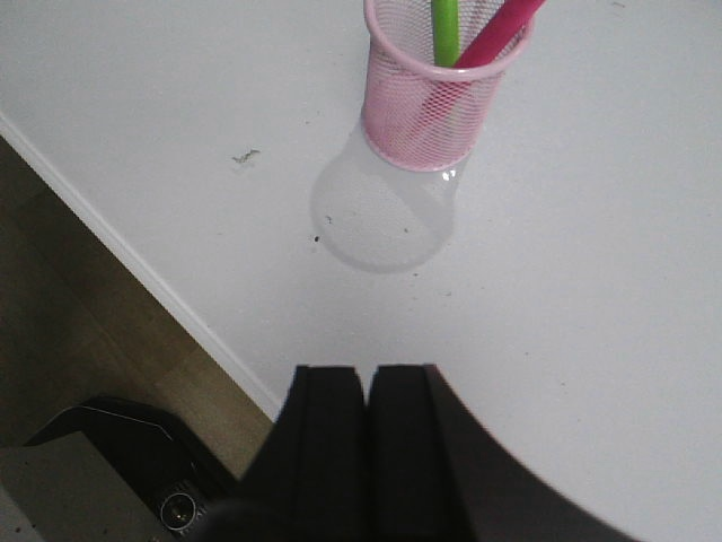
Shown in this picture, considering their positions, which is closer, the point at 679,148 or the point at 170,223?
the point at 170,223

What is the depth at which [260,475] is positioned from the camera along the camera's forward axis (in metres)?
0.084

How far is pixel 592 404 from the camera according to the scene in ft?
1.046

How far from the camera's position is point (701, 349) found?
1.097 feet

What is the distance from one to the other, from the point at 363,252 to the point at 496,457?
265 millimetres

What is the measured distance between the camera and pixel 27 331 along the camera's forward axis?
41.70 inches

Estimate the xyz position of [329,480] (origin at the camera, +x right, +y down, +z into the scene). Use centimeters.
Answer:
(-0.4, 3.3, 8.2)

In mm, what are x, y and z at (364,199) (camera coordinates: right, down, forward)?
(5, -38, 361)

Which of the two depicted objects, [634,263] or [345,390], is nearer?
[345,390]

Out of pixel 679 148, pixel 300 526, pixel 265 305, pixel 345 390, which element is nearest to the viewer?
pixel 300 526

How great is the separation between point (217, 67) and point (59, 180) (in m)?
0.130

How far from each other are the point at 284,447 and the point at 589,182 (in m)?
0.340

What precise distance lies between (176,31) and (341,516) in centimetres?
40.5

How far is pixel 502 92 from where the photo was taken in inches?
15.72

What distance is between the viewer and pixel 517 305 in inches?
13.33

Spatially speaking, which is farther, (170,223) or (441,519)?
(170,223)

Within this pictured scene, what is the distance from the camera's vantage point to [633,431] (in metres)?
0.314

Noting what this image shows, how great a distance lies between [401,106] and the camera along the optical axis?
31.7 centimetres

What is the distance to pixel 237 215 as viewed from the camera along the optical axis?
0.352 m

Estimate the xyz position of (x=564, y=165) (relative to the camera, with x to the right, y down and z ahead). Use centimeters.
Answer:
(14.0, -6.3, 37.9)

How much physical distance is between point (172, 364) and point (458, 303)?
84.0 cm

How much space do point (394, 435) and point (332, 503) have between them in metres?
0.020

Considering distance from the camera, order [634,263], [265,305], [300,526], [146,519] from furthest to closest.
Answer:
[146,519] > [634,263] > [265,305] > [300,526]
